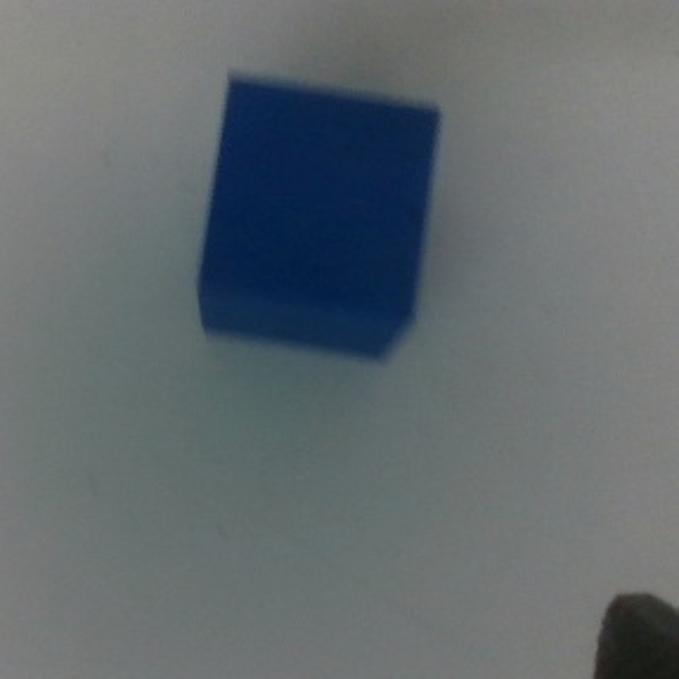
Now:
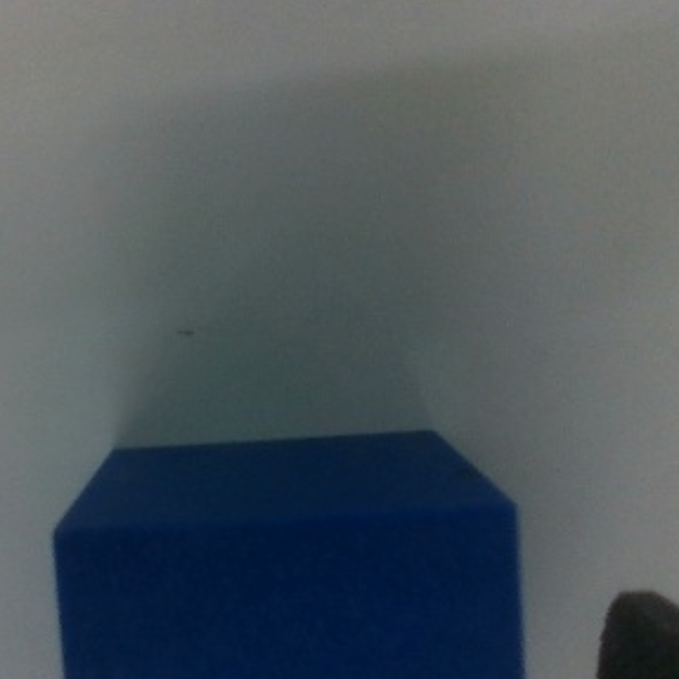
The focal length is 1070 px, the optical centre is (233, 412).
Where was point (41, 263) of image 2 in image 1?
[188, 58]
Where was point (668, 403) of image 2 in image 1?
[515, 202]
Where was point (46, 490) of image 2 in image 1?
[160, 178]
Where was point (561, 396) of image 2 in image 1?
[457, 186]
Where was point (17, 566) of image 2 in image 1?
[133, 217]
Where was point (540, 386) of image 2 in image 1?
[446, 178]
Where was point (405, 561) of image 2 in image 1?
[358, 146]
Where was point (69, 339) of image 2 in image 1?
[194, 99]
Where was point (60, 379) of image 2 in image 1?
[183, 119]
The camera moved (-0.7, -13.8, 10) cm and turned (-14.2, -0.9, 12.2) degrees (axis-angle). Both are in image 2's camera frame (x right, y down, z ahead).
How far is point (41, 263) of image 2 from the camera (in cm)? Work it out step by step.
Match in image 1: (188, 58)
Lens distortion: small
With the camera's turn undone = (188, 58) rotated by (14.2, 0.9, -12.2) degrees = (87, -248)
Shift in y = -248 − 263 = -511 px
Pixels from centre = -248 − 412 = -660 px
Depth = (focal length × move down − pixels from centre × move ahead) / shift = (1070 × (-13.8) − (-660) × 10) / (-511) = (-14766 − (-6600)) / (-511) = -8166 / (-511) = 16.0 cm
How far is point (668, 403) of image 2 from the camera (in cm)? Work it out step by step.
Match in image 1: (515, 202)
Lens distortion: small
With the camera's turn undone = (515, 202) rotated by (14.2, 0.9, -12.2) degrees = (474, -158)
Shift in y = -158 − 403 = -561 px
Pixels from centre = -158 − 412 = -570 px
Depth = (focal length × move down − pixels from centre × move ahead) / shift = (1070 × (-13.8) − (-570) × 10) / (-561) = (-14766 − (-5700)) / (-561) = -9066 / (-561) = 16.2 cm
